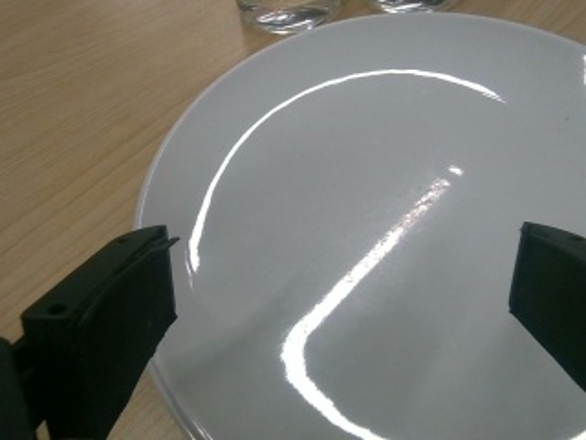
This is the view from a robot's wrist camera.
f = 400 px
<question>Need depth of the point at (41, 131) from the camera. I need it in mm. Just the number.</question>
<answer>207</answer>
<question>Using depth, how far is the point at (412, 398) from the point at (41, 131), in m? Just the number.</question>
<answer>0.213</answer>
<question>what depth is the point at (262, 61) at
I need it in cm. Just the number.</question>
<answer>18.0</answer>
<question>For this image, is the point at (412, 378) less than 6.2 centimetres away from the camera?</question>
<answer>Nope.</answer>
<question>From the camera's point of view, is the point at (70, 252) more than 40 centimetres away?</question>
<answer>Nope.</answer>
